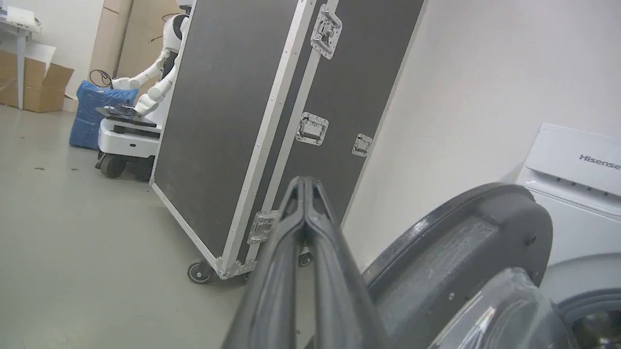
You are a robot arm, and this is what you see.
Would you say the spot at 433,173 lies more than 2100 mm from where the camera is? No
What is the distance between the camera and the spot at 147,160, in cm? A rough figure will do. 159 cm
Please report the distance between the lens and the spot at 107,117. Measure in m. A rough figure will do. 1.38 m
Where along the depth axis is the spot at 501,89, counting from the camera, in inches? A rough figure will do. 35 in
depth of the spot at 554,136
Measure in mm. 445 mm
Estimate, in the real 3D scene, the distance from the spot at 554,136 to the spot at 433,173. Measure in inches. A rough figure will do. 24 in
